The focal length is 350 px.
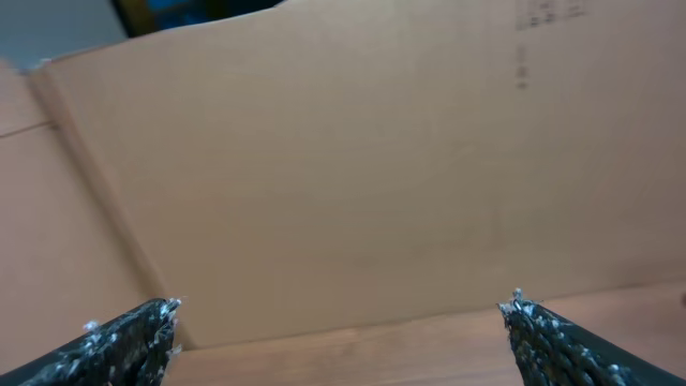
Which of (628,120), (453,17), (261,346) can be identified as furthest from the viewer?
(261,346)

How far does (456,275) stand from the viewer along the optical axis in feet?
2.694

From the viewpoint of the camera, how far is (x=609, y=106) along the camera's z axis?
632mm

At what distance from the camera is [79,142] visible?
700 millimetres

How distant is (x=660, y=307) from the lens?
0.729m

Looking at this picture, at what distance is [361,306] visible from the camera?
2.862 feet

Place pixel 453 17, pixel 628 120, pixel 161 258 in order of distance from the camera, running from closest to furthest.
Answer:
pixel 453 17
pixel 628 120
pixel 161 258

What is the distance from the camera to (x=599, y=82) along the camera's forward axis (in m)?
0.613

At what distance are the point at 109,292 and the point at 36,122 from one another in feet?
1.277

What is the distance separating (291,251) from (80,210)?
458mm

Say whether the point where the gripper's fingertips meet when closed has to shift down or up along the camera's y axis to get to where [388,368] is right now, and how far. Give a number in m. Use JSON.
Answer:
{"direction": "down", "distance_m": 0.348}

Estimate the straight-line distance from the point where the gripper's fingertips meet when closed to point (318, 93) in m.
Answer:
0.590

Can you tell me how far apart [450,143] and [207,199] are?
1.707 feet

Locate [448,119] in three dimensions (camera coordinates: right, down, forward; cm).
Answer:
(19.7, -13.9, 65.6)

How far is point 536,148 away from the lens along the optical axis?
0.675m

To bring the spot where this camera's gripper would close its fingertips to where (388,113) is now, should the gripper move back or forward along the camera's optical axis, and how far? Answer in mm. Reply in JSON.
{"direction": "forward", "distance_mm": 559}

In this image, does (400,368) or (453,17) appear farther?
(400,368)

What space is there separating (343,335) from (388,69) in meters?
0.627

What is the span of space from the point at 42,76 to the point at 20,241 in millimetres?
308

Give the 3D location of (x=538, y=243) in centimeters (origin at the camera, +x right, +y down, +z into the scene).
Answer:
(43.5, 11.3, 77.6)

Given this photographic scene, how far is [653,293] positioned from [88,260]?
123.9 centimetres

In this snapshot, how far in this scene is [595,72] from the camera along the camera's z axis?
1.987 feet

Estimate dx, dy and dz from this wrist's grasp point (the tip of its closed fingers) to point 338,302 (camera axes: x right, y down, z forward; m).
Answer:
(-0.014, 0.240, 0.776)

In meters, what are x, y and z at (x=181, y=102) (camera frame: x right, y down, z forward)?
(-0.308, -0.173, 0.657)

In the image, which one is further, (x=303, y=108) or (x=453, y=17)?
(x=303, y=108)

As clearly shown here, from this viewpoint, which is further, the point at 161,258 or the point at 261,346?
the point at 261,346

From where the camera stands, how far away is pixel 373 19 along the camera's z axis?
0.584m
